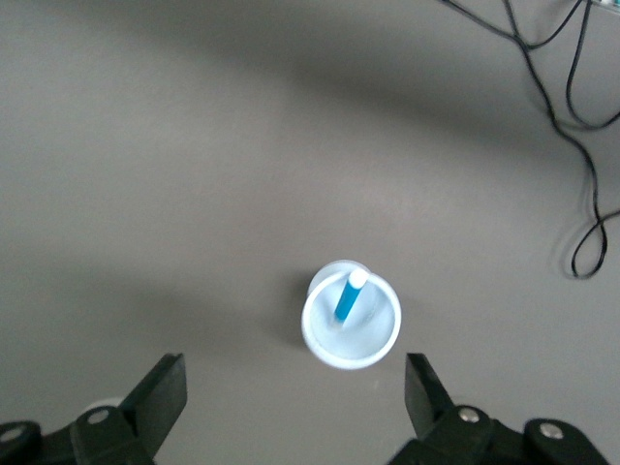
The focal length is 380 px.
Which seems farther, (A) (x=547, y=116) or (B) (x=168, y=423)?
(A) (x=547, y=116)

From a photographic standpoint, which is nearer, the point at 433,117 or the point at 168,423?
the point at 168,423

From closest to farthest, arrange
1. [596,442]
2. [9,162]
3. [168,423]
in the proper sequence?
[168,423]
[9,162]
[596,442]

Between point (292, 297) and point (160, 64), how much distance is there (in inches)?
11.98

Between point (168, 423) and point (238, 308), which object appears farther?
point (238, 308)

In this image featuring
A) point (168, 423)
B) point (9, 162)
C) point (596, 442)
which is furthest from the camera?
point (596, 442)

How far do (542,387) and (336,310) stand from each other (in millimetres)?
287

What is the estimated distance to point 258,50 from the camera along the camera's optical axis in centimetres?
42.2

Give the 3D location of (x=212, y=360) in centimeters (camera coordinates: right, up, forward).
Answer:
(-11.7, -14.9, 43.7)

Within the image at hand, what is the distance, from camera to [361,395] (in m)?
0.446

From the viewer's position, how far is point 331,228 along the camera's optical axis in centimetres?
43.5

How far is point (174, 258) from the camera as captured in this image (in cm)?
43.0

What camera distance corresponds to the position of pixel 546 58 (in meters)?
0.434

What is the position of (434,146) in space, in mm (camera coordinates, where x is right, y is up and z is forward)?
(141, 101, 435)

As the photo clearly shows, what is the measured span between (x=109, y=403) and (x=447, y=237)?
440 millimetres

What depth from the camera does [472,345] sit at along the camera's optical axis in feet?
1.468

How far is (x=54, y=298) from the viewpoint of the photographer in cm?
42.7

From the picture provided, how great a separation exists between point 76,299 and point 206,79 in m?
0.293

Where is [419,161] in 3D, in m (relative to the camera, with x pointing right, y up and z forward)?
(0.124, 0.084, 0.435)

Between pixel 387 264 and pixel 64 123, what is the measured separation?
40.2 cm

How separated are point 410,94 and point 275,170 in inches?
7.03

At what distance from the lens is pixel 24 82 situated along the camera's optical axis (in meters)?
0.414

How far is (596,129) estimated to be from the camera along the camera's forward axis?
44.0 centimetres
